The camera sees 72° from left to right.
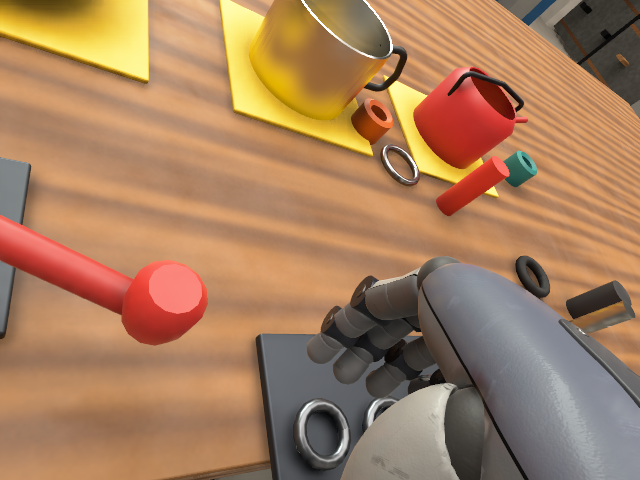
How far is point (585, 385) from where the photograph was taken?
0.079m

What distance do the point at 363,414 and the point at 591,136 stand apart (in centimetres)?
113.5

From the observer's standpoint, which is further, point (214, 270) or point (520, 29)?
point (520, 29)

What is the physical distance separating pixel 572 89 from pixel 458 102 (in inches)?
39.91

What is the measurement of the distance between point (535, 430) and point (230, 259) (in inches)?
9.66

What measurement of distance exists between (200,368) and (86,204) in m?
0.118

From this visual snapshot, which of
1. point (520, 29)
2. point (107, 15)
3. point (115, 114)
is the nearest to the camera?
point (115, 114)

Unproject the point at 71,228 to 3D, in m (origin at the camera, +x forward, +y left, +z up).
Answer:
(0.248, 0.140, 0.006)

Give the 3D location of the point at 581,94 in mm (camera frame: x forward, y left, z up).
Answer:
(1332, -793, 441)

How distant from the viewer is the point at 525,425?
0.077m

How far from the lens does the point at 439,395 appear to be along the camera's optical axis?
0.312 feet

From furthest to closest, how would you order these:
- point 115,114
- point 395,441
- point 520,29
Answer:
point 520,29
point 115,114
point 395,441

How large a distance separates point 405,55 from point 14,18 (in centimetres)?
33.5

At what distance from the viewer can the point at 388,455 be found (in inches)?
3.69

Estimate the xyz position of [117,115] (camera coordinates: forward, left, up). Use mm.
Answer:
(305, 141, 86)

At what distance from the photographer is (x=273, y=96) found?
412 millimetres

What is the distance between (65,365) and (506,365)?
20.7cm

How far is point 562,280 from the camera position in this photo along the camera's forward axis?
1.937 ft

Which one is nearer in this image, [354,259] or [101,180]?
[101,180]

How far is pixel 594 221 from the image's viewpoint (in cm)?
79.5

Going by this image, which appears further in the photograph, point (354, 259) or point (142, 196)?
point (354, 259)

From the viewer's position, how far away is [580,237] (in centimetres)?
71.2

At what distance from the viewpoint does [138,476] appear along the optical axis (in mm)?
208
